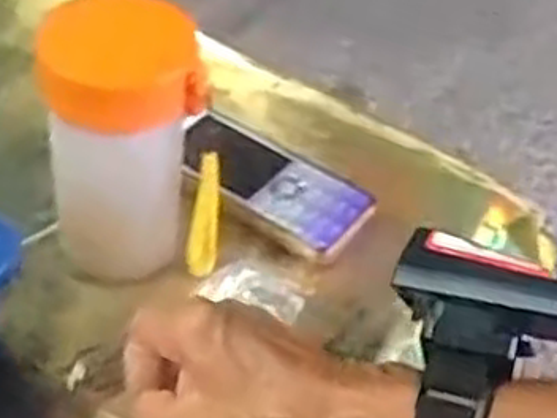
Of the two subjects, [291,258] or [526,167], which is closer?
[291,258]

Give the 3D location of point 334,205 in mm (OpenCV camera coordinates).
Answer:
(30, -2, 554)

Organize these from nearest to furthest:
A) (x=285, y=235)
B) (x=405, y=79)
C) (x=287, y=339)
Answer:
(x=287, y=339)
(x=285, y=235)
(x=405, y=79)

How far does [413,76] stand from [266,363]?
126.3 centimetres

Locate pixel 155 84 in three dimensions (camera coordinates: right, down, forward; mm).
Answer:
(-51, -52, 434)

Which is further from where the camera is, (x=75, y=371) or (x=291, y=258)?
(x=291, y=258)

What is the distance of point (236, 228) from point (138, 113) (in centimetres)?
12.7

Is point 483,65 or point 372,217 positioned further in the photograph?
point 483,65

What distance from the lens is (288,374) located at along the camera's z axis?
40.2cm

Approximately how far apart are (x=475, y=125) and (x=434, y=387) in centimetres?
120.7

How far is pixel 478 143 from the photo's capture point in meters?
1.55

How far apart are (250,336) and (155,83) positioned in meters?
0.11

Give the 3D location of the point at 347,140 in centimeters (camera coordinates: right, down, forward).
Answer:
(4.1, -4.1, 61.5)

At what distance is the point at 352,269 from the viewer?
1.781 ft

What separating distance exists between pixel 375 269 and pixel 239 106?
147mm

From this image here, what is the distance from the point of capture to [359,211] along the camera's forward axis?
555 millimetres

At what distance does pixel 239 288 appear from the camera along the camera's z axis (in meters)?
0.51

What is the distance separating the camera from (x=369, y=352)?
0.52 metres

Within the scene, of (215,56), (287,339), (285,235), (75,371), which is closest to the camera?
(287,339)

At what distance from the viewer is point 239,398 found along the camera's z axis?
1.320 ft

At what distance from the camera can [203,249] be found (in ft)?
1.67

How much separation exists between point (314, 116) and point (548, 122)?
1.01 m

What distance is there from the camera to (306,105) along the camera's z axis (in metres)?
0.62
